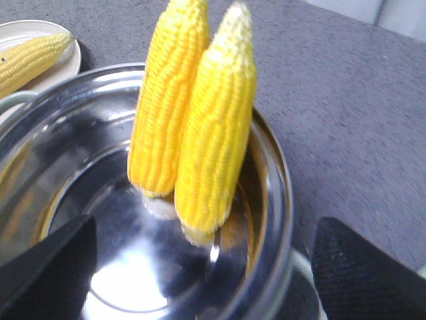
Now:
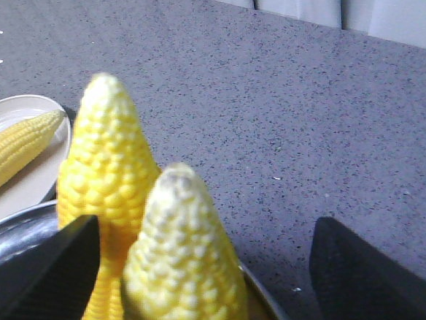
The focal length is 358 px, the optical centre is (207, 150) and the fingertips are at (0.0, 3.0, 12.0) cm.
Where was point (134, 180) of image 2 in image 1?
[203, 26]
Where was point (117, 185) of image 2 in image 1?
[196, 26]
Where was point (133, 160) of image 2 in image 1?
[203, 15]
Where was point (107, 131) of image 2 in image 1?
out of view
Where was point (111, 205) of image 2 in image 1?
[192, 36]
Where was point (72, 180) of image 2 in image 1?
[173, 21]
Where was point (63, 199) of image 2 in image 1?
[165, 32]
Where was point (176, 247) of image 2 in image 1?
[239, 34]
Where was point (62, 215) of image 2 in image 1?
[160, 44]
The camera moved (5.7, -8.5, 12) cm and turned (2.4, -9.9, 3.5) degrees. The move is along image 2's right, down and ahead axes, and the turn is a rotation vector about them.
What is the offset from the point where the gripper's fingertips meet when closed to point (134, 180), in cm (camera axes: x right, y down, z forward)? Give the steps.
Same point in image 1: (203, 26)
Lens distortion: small
Corrected for the turn = (203, 26) rotated by (-2.4, 9.9, -3.5) degrees = (258, 40)
Shift in y = 40 − 180 = -140 px
Pixels from centre = 40 − 150 = -110 px
Depth = (focal length × move down − pixels from centre × move ahead) / shift = (358 × (-8.5) − (-110) × 12) / (-140) = (-3043 − (-1320)) / (-140) = -1723 / (-140) = 12.3 cm
Right of the camera = (x − centre x) × depth / focal length = (134 − 207) × 12.3 / 358 = -2.5 cm
Down from the camera = (y − centre y) × depth / focal length = (180 − 150) × 12.3 / 358 = 1.0 cm
Offset = (right, down, depth) − fingertips = (-2.5, 1.0, 12.3) − (0.0, 3.0, 12.0) = (-2.5, -2.0, 0.3) cm
Between the fingers? maybe
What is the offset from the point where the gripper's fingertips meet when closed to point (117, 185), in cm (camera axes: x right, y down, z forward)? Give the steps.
Same point in image 1: (196, 26)
Lens distortion: small
Corrected for the turn = (196, 26) rotated by (-2.4, 9.9, -3.5) degrees = (251, 41)
Shift in y = 41 − 185 = -144 px
Pixels from centre = 41 − 150 = -109 px
Depth = (focal length × move down − pixels from centre × move ahead) / shift = (358 × (-8.5) − (-109) × 12) / (-144) = (-3043 − (-1308)) / (-144) = -1735 / (-144) = 12.0 cm
Right of the camera = (x − centre x) × depth / focal length = (117 − 207) × 12.0 / 358 = -3.0 cm
Down from the camera = (y − centre y) × depth / focal length = (185 − 150) × 12.0 / 358 = 1.2 cm
Offset = (right, down, depth) − fingertips = (-3.0, 1.2, 12.0) − (0.0, 3.0, 12.0) = (-3.0, -1.8, 0.0) cm
Between the fingers? maybe
